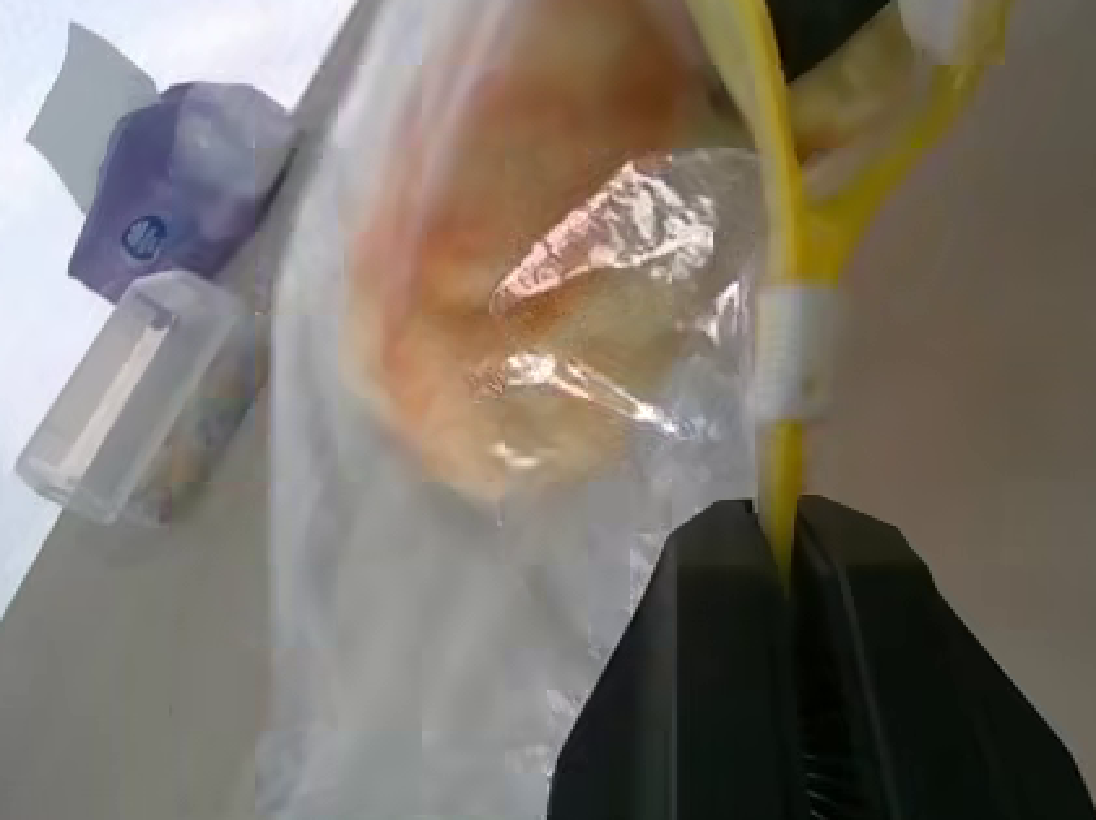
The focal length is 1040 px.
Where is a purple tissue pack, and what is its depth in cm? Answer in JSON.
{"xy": [193, 160], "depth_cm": 56.8}
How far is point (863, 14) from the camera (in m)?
0.100
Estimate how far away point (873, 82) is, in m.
0.105
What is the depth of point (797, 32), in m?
0.098
